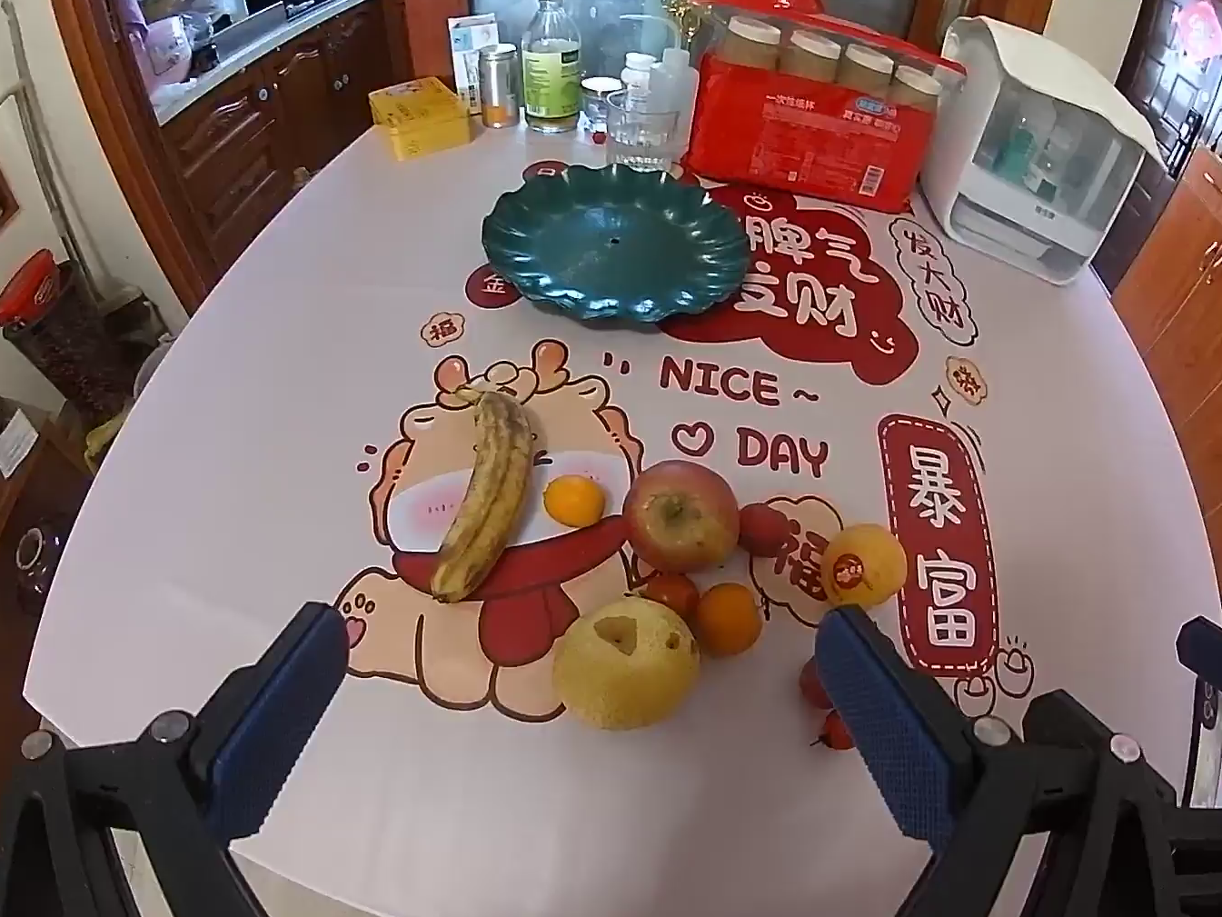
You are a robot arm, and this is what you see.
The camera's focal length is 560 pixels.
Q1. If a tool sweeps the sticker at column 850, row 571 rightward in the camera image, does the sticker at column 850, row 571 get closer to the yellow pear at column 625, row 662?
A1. no

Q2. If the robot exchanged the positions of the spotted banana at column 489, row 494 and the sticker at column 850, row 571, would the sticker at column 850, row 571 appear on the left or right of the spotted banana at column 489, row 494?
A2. left

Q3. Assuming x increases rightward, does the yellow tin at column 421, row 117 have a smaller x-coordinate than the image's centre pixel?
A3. yes

